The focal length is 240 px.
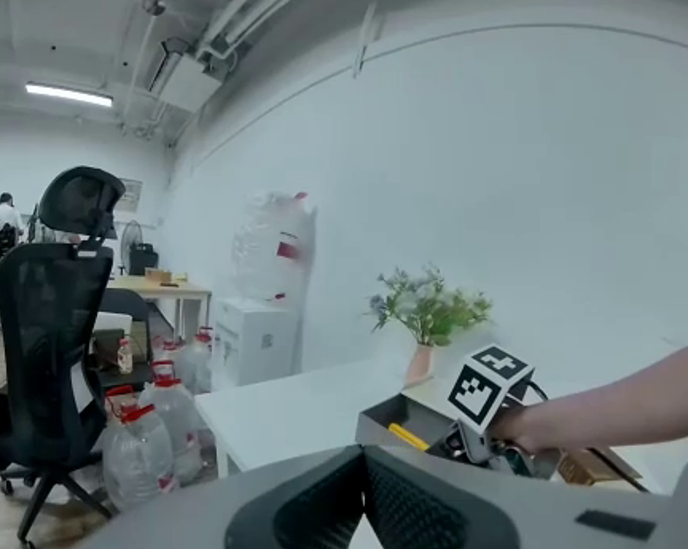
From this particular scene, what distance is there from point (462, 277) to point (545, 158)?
447 mm

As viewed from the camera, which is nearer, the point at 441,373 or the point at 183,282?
the point at 441,373

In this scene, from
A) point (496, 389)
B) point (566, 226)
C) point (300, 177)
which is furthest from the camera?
point (300, 177)

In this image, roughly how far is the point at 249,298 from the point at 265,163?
1004 millimetres

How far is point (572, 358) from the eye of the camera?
44.9cm

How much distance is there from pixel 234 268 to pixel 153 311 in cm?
408.0

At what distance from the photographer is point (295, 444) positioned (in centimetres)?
31.0

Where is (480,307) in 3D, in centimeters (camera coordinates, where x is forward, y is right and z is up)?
(47.2, 29.4, -6.4)

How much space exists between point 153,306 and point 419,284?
5.119 m

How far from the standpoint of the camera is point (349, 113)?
112.1cm

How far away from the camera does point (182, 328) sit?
2.638 m

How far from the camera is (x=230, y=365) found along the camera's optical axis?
97.3cm

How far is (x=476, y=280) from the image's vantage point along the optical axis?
2.162 feet

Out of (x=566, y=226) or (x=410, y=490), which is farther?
(x=566, y=226)

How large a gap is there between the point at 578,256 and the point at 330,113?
127.2cm

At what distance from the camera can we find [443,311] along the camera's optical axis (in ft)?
1.821

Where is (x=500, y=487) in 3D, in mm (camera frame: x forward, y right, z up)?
(46, 48, -63)

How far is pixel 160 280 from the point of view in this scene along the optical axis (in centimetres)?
206.3

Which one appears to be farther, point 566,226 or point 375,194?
point 375,194

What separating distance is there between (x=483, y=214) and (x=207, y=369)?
1.683 m

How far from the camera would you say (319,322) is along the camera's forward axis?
1.062m

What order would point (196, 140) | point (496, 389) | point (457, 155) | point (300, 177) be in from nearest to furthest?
1. point (496, 389)
2. point (457, 155)
3. point (300, 177)
4. point (196, 140)

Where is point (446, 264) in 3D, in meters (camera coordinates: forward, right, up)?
(0.728, 0.322, 0.038)
